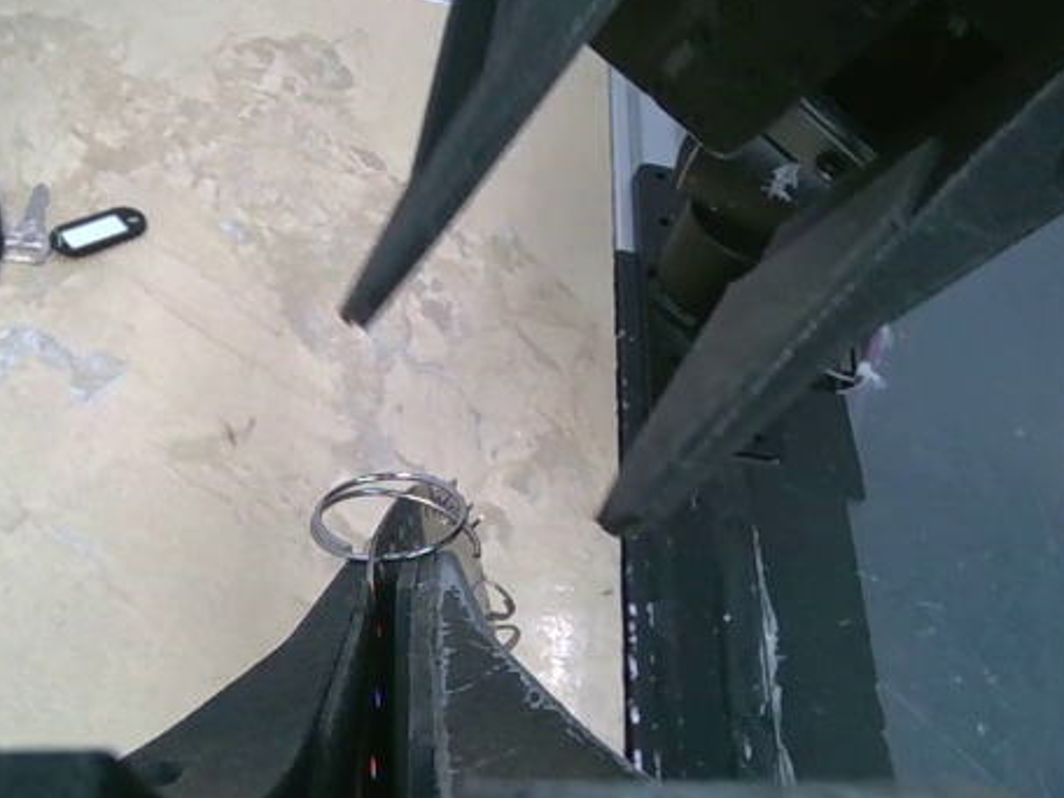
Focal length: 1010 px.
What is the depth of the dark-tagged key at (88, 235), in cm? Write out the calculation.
Real size: about 4.6 cm
Edge pixels: (53, 247), (144, 217)
Apparent size = sqrt((144 - 53)^2 + (247 - 217)^2) = 96 px
Distance = focal length * real size / apparent size = 1010 * 4.6 / 96 = 48.4 cm
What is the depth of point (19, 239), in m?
0.482
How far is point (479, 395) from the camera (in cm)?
48.8
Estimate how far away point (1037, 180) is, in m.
0.129
